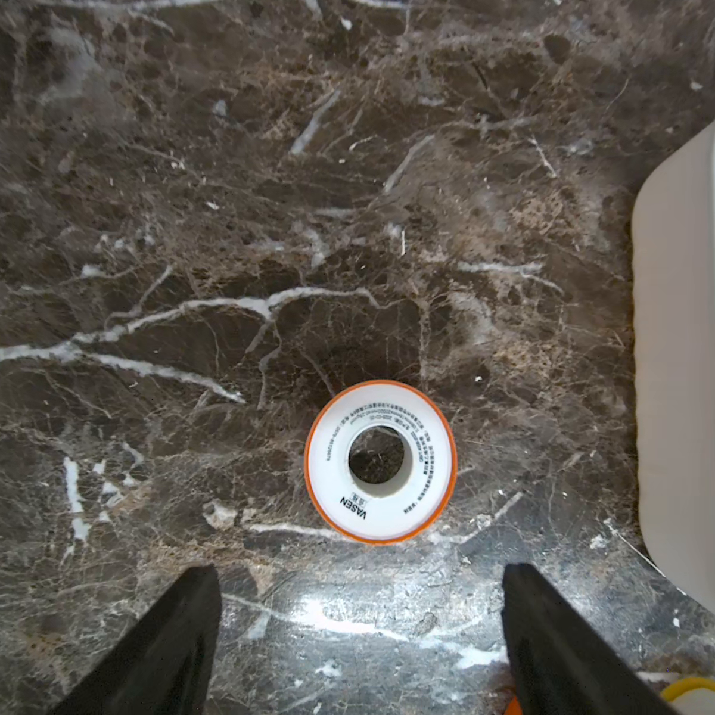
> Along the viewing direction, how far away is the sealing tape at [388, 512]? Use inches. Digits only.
7.4
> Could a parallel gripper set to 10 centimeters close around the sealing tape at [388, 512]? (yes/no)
yes
